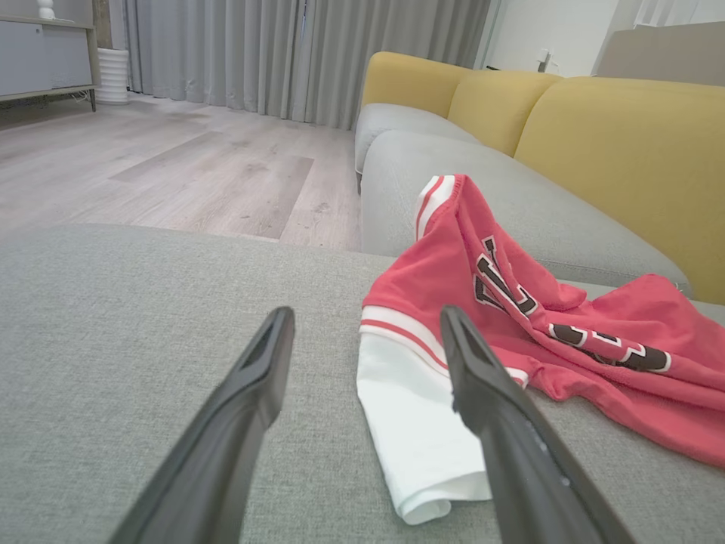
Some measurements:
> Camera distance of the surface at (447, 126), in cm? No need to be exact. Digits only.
192
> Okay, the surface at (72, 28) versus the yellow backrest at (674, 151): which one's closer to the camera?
yellow backrest at (674, 151)
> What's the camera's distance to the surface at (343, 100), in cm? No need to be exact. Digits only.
336
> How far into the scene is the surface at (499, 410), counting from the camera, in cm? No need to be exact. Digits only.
7
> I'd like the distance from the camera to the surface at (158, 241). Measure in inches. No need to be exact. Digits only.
14
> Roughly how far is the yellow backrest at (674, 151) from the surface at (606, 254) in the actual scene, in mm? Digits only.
387
